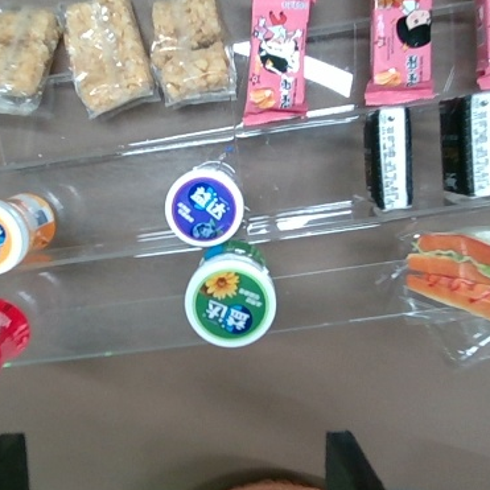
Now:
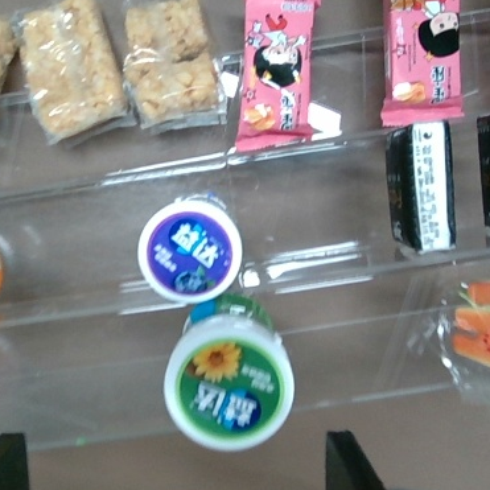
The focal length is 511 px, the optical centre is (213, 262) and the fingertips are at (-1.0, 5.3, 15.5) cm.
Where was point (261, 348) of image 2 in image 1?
[254, 275]
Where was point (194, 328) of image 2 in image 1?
[206, 263]
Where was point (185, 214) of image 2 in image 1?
[201, 179]
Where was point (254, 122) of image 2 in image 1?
[258, 101]
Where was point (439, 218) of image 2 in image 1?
[398, 184]
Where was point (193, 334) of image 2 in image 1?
[205, 267]
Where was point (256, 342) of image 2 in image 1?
[250, 272]
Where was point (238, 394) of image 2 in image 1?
[236, 308]
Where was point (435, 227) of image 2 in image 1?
[395, 191]
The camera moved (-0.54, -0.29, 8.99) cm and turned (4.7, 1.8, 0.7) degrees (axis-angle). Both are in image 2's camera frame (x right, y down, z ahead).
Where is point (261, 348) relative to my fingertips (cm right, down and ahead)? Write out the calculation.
In image 1: (254, 275)
Lens distortion: small
Without the rotation = (254, 275) rotated by (-4.7, -1.8, -0.7) degrees = (238, 317)
Disparity in y = 317 - 348 = -31 px
Pixels from centre = 317 - 262 = 55 px
Depth = (focal length * move down - pixels from centre * move ahead) / disparity = (511 * (-0.29) - 55 * 8.99) / (-31) = (-148.19 - 494.45) / (-31) = -642.64 / (-31) = 20.7 cm
Right of the camera = (x - centre x) * depth / focal length = (261 - 213) * 20.7 / 511 = 1.9 cm
Down from the camera = (y - centre y) * depth / focal length = (348 - 262) * 20.7 / 511 = 3.5 cm
From the fingertips = (right, down, depth) - fingertips = (1.9, 3.5, 20.7) - (-1.0, 5.3, 15.5) = (2.9, -1.8, 5.2) cm
Between the fingers? no
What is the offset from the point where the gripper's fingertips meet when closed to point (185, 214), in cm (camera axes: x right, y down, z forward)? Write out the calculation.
In image 1: (201, 179)
Lens distortion: small
Without the rotation = (201, 179) rotated by (-4.7, -1.8, -0.7) degrees = (184, 222)
Disparity in y = 222 - 214 = 8 px, too small to triangulate
Depth by eye ~ 26.7 cm
Right of the camera = (x - centre x) * depth / focal length = (185 - 213) * 26.7 / 511 = -1.5 cm
Down from the camera = (y - centre y) * depth / focal length = (214 - 262) * 26.7 / 511 = -2.5 cm
From the fingertips = (right, down, depth) - fingertips = (-1.5, -2.5, 26.7) - (-1.0, 5.3, 15.5) = (-0.5, -7.8, 11.2) cm
Between the fingers? no
